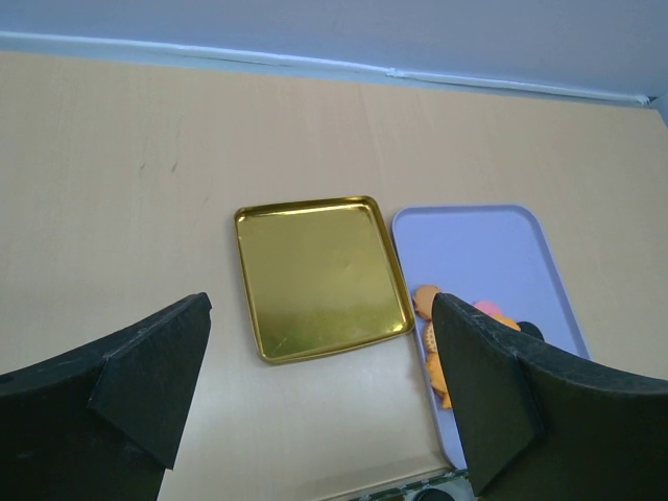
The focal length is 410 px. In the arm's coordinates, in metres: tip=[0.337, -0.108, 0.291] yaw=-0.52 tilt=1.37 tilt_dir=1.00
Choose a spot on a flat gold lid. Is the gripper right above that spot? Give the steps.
Flat gold lid: pixel (318, 277)
Going straight down, the gripper lands at: (261, 401)
Gap right in the image ≈ 0.052 m
Gap up in the image ≈ 0.132 m
Image right, in the arm's axes = (cos(yaw), sin(yaw)) = (cos(-0.52), sin(-0.52)) = (0.868, -0.497)
Image up, in the arm's axes = (-sin(yaw), cos(yaw)) = (0.497, 0.868)
Move = gap right · image right + gap up · image up = 0.052 · (0.868, -0.497) + 0.132 · (0.497, 0.868) = (0.111, 0.089) m
Goal = tip + move = (0.337, -0.108) + (0.111, 0.089) = (0.448, -0.019) m
Length of the move = √(0.111² + 0.089²) = 0.142 m
Lined up (within 0.02 m)? 0.142 ≥ 0.02, so no
